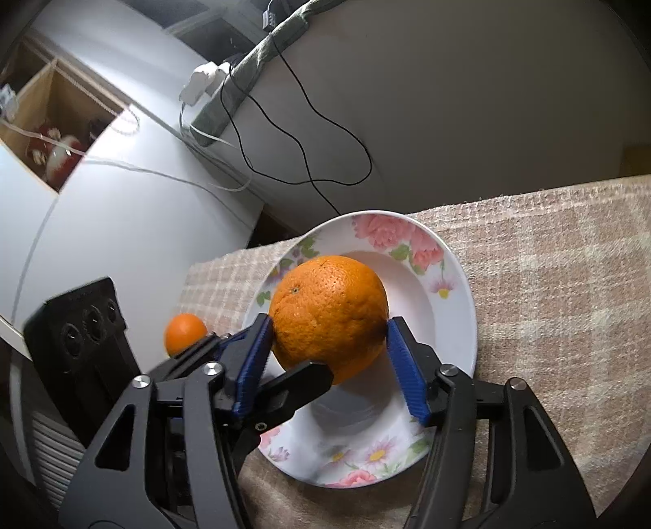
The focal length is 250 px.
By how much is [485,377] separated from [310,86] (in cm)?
45.4

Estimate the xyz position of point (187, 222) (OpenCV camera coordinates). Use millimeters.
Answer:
(-347, -85, 550)

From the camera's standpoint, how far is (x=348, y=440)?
0.11 metres

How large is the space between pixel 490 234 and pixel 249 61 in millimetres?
451

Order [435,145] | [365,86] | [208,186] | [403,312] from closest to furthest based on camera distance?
[403,312] < [365,86] < [435,145] < [208,186]

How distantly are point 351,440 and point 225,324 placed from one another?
233mm

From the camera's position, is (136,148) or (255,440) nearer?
(255,440)

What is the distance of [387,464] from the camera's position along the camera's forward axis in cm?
8.2

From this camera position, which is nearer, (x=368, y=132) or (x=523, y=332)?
(x=523, y=332)

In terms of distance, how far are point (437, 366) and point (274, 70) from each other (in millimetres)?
458

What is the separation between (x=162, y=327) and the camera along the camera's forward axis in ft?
1.54

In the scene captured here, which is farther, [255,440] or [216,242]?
[216,242]

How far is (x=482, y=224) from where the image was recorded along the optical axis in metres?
0.14

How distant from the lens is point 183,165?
1.786 ft

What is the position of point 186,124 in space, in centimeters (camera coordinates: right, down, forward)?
(-37.2, -35.1, 52.2)

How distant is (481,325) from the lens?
0.376ft

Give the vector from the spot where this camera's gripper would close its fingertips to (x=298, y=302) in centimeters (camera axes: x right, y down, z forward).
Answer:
(-1.5, -1.5, -1.0)

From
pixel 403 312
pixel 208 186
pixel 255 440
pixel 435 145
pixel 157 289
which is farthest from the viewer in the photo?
pixel 208 186

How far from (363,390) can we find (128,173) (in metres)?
0.64

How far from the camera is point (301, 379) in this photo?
9.7cm

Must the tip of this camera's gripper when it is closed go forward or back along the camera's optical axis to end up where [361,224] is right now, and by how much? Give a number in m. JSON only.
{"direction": "forward", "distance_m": 0.041}

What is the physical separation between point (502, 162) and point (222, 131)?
0.60 m

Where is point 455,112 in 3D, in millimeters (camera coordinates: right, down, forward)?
(216, -245, 332)

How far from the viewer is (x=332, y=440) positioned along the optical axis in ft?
0.39

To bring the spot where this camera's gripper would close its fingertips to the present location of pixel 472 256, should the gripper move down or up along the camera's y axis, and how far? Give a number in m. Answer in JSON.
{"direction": "up", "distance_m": 0.037}

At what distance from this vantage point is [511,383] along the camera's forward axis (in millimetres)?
61

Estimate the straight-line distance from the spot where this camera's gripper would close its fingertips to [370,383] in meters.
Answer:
0.05
